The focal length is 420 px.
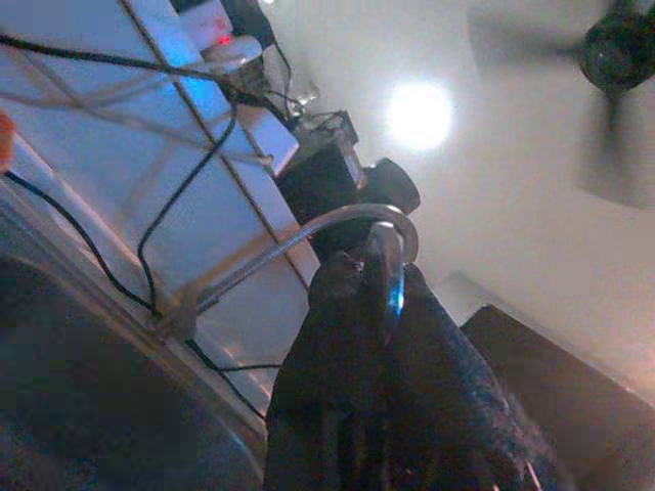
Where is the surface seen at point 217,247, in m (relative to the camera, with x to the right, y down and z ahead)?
(-0.143, 0.001, 0.538)

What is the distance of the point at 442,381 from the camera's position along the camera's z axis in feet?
0.200

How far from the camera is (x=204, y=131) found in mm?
464

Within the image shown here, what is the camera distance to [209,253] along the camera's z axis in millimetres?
536

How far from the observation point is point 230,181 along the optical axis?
1.660 feet

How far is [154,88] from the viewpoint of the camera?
1.386ft

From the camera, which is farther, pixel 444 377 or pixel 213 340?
pixel 213 340

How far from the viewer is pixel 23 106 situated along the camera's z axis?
1.277 feet

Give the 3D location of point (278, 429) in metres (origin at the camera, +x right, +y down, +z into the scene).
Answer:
(-0.007, 0.027, 0.062)

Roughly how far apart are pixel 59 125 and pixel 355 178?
0.396 metres

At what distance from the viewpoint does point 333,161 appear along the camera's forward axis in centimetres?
62.7

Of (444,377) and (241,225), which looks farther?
(241,225)

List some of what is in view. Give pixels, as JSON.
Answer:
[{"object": "curved chrome faucet", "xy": [353, 212]}]

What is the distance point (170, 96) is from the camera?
0.433m

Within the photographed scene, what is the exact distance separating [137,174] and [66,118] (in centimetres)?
8.3

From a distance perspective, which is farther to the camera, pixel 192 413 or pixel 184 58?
pixel 192 413

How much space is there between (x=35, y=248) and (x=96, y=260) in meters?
0.097
